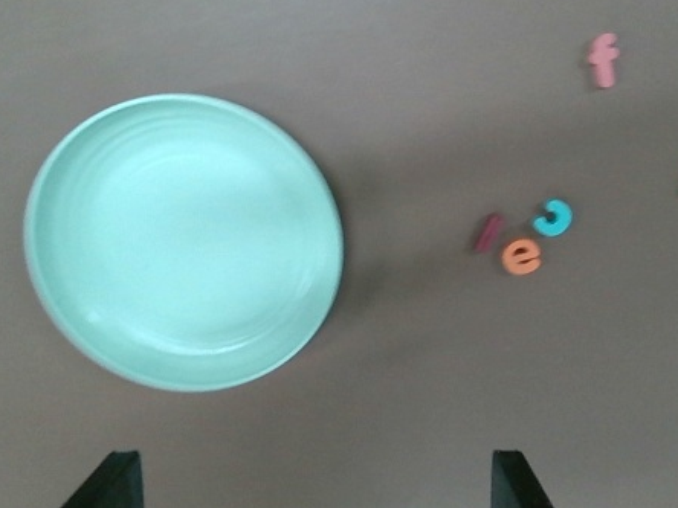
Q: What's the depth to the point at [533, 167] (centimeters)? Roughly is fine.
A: 39 centimeters
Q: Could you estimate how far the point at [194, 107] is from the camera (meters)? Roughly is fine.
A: 0.36 meters
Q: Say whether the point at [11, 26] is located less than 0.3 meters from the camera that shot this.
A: no
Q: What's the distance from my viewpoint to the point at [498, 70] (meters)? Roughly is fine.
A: 0.37 meters
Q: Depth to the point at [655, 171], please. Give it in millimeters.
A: 391 millimeters
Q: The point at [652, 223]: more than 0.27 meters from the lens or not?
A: yes
